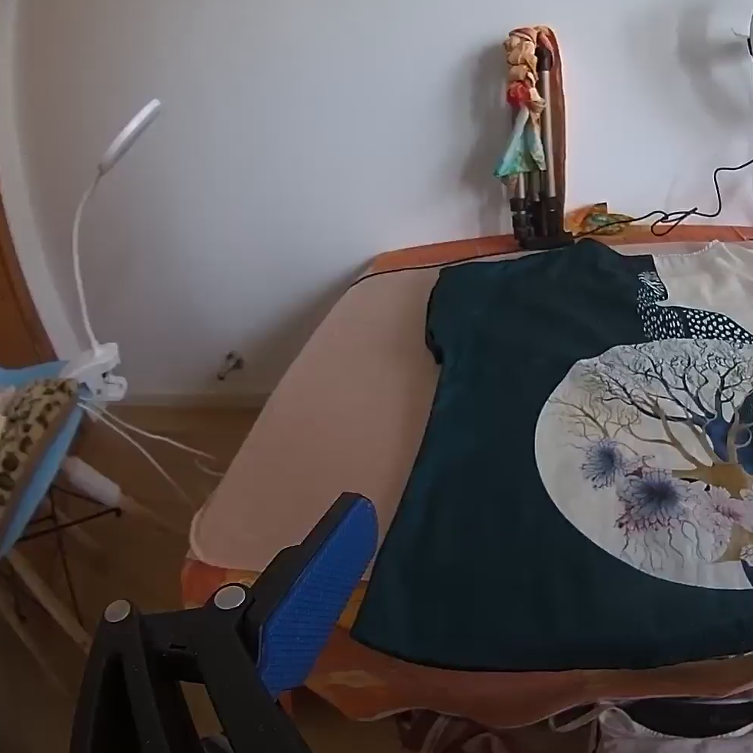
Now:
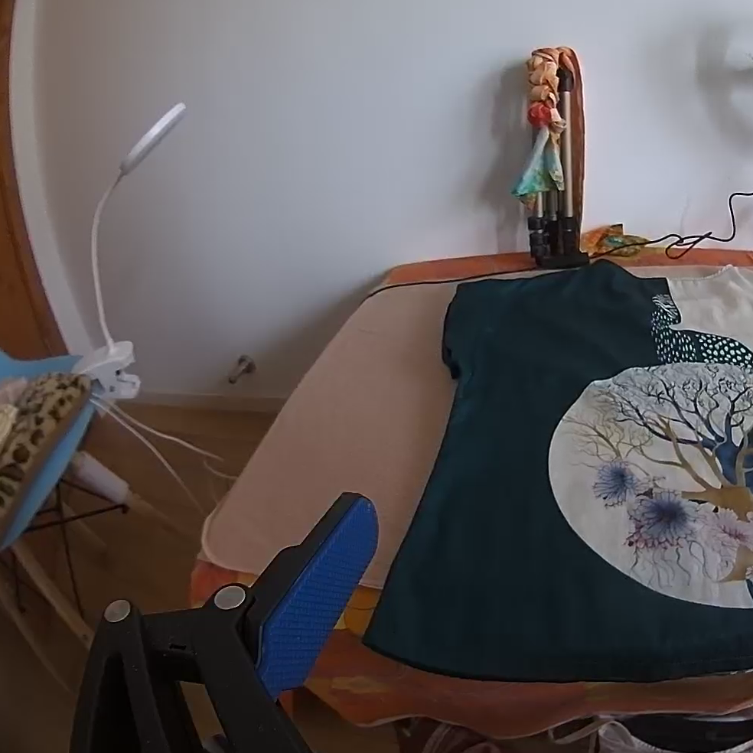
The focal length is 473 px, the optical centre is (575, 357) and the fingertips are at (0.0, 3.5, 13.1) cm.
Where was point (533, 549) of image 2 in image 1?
[522, 534]
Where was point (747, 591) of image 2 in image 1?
[742, 572]
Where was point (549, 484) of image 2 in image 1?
[536, 468]
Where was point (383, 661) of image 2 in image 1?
[373, 655]
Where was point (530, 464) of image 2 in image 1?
[518, 449]
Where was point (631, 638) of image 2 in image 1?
[626, 624]
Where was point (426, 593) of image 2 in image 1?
[414, 585]
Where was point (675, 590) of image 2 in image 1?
[668, 572]
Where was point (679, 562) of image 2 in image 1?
[672, 543]
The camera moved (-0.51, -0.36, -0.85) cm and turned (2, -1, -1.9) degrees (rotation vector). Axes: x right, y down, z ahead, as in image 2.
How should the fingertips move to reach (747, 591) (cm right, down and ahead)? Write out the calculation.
Same point in image 1: (742, 572)
Lens distortion: too large to triangulate
Estimated depth ≈ 25.5 cm
Right of the camera ≈ 10.8 cm
Down from the camera ≈ 14.7 cm
From the fingertips = (right, down, depth) - fingertips = (10.8, 14.7, 25.5) - (0.0, 3.5, 13.1) = (10.8, 11.2, 12.4) cm
Would the fingertips close on that exact spot? no
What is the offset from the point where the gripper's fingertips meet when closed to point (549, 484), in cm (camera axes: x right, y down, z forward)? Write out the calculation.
Same point in image 1: (536, 468)
Lens distortion: small
Corrected for the turn = (536, 468) rotated by (-2, 1, 1.9) degrees = (540, 484)
Shift in x = 540 - 549 = -9 px, too small to triangulate
Estimated depth ≈ 34.2 cm
Right of the camera ≈ -1.9 cm
Down from the camera ≈ 9.5 cm
From the fingertips = (right, down, depth) - fingertips = (-1.9, 9.5, 34.2) - (0.0, 3.5, 13.1) = (-1.9, 6.0, 21.1) cm
Would the fingertips close on that exact spot? no
